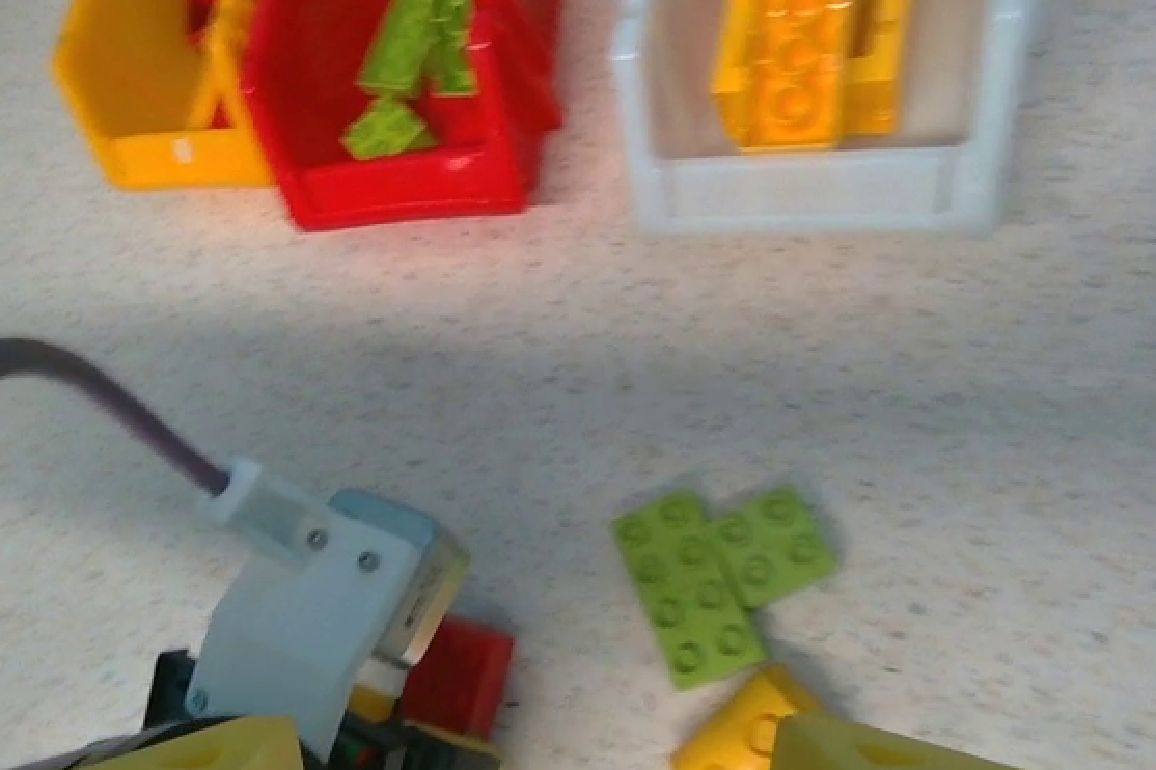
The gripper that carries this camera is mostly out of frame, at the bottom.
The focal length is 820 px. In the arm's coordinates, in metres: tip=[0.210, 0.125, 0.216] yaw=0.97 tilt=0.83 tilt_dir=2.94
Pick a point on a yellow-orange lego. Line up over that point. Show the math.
Yellow-orange lego: at (719, 766)
Spot straight below the gripper: (762, 712)
Error right in the image ≈ -0.013 m
Error up in the image ≈ -0.016 m
Image right, in the arm's axes = (cos(yaw), sin(yaw)) = (cos(0.97), sin(0.97)) = (0.565, 0.825)
Image up, in the arm's axes = (-sin(yaw), cos(yaw)) = (-0.825, 0.565)
Move = error right × image right + error up × image up = -0.013 × (0.565, 0.825) + (-0.016) × (-0.825, 0.565) = (0.006, -0.020) m
Target = tip + move = (0.210, 0.125) + (0.006, -0.020) = (0.216, 0.105) m
Distance to move = √(0.006² + (-0.020)²) = 0.021 m
Lined up to begin with (within 0.02 m)? 0.021 ≥ 0.02, so no
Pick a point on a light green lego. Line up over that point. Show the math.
Light green lego: at (710, 640)
Spot straight below the gripper: (762, 712)
Error right in the image ≈ -0.015 m
Error up in the image ≈ 0.022 m
Image right, in the arm's axes = (cos(yaw), sin(yaw)) = (cos(0.97), sin(0.97)) = (0.565, 0.825)
Image up, in the arm's axes = (-sin(yaw), cos(yaw)) = (-0.825, 0.565)
Move = error right × image right + error up × image up = -0.015 × (0.565, 0.825) + 0.022 × (-0.825, 0.565) = (-0.027, 0.000) m
Target = tip + move = (0.210, 0.125) + (-0.027, 0.000) = (0.183, 0.125) m
Distance to move = √((-0.027)² + 0.000²) = 0.027 m
Lined up to begin with (within 0.02 m)? 0.027 ≥ 0.02, so no
